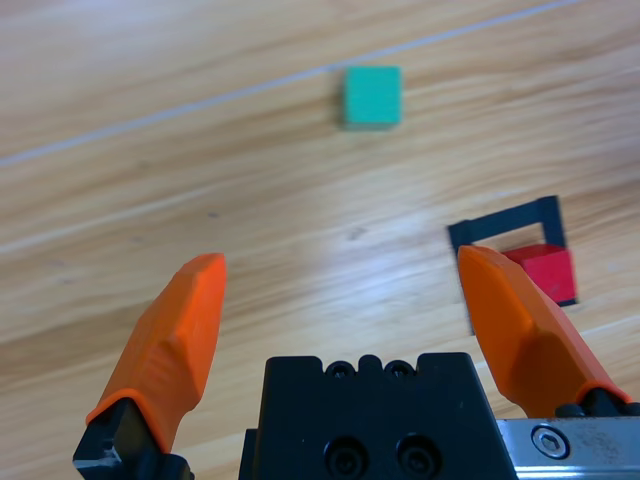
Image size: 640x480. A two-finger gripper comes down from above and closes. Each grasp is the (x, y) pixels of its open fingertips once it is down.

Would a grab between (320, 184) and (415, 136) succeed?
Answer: No

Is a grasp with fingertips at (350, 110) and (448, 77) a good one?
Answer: No

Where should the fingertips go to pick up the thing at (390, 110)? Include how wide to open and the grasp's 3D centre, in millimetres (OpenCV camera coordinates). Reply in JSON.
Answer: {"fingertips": [[329, 105], [404, 105]], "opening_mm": 60, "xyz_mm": [38, -110, 314]}

